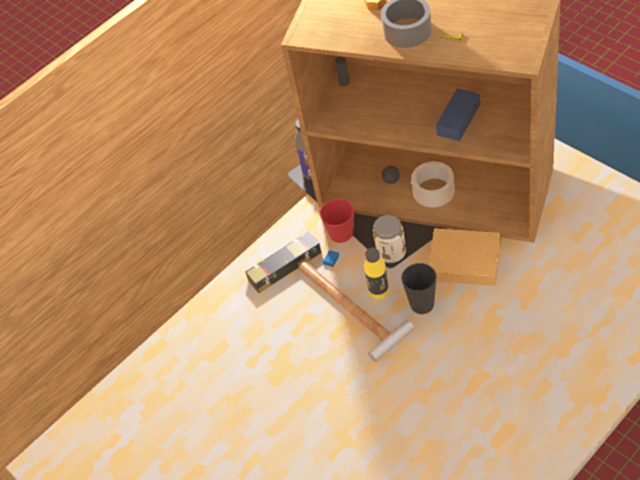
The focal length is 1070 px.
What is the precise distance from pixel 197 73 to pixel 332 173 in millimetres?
394

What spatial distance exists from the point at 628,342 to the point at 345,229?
2.127ft

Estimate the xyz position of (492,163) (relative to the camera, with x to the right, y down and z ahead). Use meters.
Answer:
(0.401, -0.178, 2.488)

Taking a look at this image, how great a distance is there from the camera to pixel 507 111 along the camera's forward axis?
2.244 metres

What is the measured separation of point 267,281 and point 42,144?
0.564m

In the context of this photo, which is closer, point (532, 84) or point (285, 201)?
point (532, 84)

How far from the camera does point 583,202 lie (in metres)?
2.397

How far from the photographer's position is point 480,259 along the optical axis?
2300 mm

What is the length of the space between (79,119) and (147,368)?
55.6 cm

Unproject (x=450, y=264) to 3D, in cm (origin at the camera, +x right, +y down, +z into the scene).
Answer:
(28.1, 5.3, 230.3)

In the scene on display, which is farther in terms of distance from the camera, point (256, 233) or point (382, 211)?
point (256, 233)

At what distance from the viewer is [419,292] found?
2195mm

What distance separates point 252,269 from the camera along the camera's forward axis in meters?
2.369

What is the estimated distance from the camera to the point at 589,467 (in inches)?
111.14

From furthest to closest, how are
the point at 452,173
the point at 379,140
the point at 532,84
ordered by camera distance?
the point at 452,173, the point at 379,140, the point at 532,84

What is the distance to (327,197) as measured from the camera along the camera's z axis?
2.497m

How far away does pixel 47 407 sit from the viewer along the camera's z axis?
271.8 centimetres
